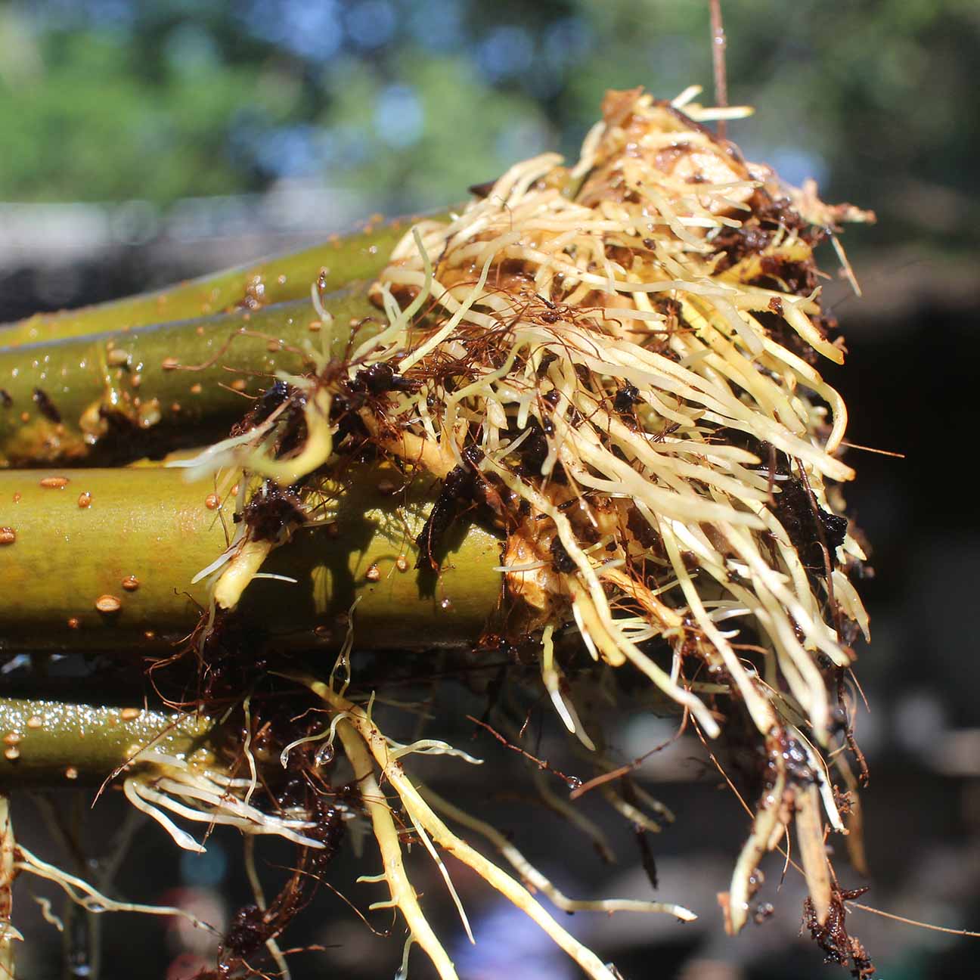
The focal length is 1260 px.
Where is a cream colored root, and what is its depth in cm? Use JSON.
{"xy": [538, 876], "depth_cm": 11.3}
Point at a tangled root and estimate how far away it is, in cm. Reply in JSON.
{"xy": [618, 460], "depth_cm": 9.9}
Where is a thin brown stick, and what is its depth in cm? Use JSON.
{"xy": [525, 754], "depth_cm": 10.5}
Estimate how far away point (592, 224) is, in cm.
11.0
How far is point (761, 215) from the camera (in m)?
0.12
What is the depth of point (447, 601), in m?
0.10
